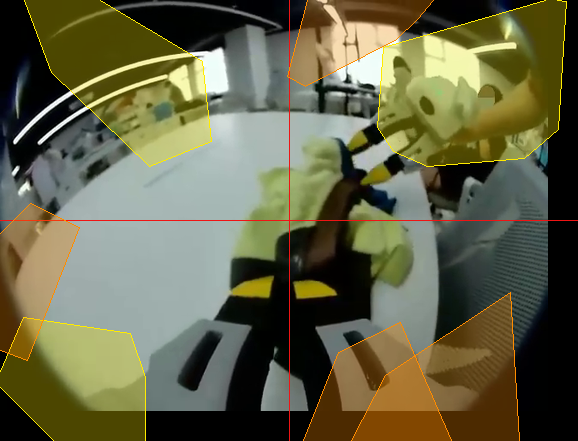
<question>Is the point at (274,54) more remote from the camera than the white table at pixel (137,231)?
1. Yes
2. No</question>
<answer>1. Yes</answer>
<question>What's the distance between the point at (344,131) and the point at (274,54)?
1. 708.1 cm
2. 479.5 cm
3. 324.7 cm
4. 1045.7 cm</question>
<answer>2. 479.5 cm</answer>
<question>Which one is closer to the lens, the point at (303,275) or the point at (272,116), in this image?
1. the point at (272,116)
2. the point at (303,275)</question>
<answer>2. the point at (303,275)</answer>
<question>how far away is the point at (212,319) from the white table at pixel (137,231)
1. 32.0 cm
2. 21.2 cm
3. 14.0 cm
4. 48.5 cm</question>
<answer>2. 21.2 cm</answer>
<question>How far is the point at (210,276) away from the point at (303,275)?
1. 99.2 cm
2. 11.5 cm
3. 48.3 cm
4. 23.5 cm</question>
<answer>2. 11.5 cm</answer>
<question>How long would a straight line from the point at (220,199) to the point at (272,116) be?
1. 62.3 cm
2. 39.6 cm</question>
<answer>1. 62.3 cm</answer>
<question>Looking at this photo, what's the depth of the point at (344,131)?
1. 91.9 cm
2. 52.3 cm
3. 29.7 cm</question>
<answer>2. 52.3 cm</answer>
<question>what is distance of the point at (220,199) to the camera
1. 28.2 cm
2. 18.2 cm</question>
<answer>1. 28.2 cm</answer>
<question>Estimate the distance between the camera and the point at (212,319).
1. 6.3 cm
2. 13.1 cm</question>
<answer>2. 13.1 cm</answer>
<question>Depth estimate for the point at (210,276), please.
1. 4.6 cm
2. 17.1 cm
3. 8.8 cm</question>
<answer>2. 17.1 cm</answer>
